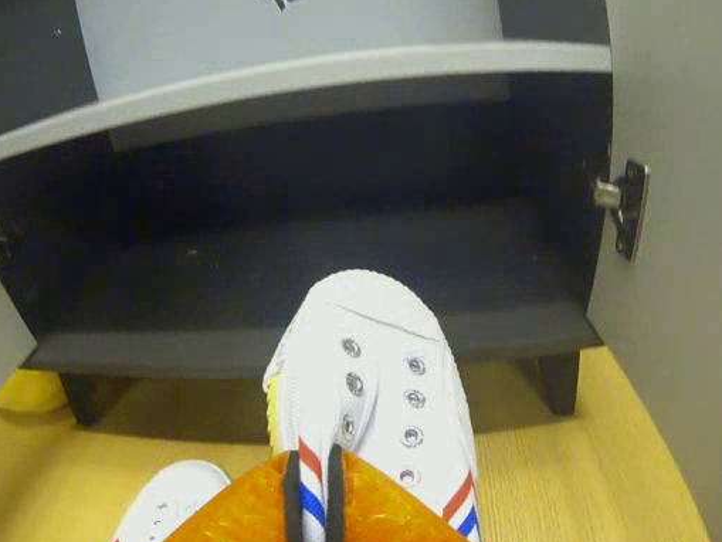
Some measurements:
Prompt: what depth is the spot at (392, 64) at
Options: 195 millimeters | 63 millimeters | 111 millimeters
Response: 195 millimeters

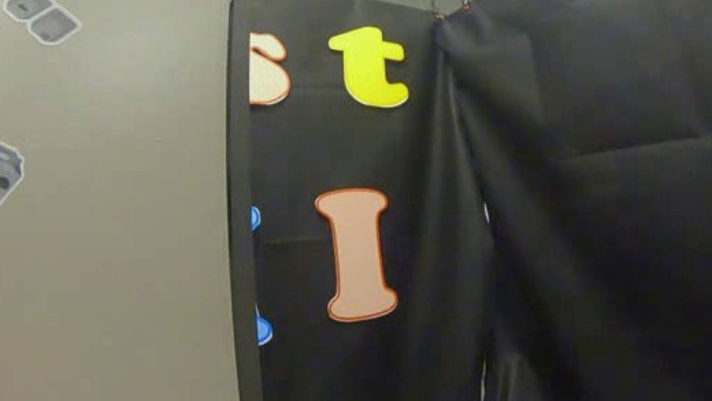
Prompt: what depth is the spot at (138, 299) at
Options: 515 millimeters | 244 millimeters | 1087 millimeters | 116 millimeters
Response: 244 millimeters

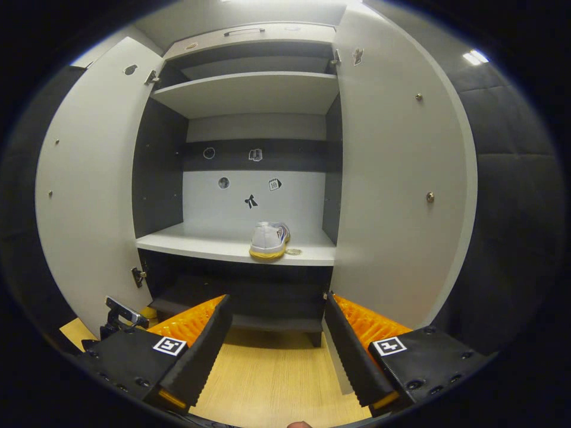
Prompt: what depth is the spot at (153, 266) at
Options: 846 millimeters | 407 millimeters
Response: 407 millimeters

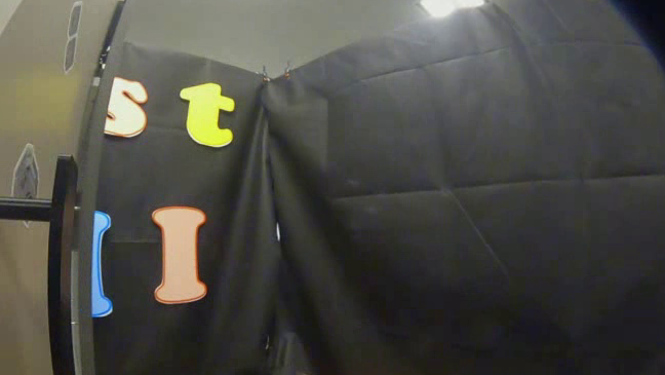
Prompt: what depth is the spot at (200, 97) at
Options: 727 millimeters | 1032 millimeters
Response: 1032 millimeters

